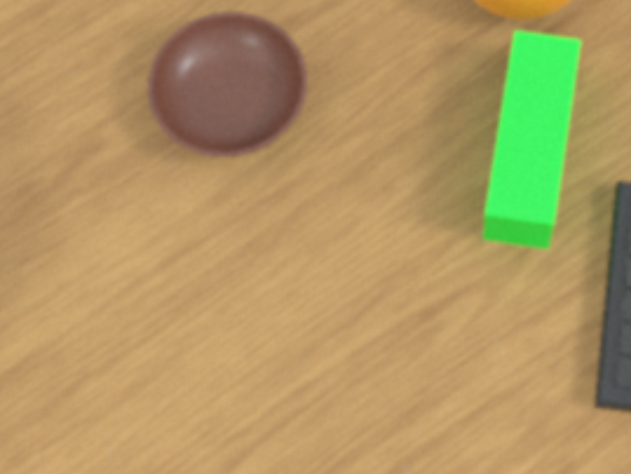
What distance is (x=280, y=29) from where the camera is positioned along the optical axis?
79.5cm

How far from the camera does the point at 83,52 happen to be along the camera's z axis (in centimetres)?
82.6

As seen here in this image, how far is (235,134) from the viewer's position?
31.23 inches

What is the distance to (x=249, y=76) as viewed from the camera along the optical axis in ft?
2.644

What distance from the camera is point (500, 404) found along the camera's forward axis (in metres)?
0.726

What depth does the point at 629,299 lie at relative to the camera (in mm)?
723
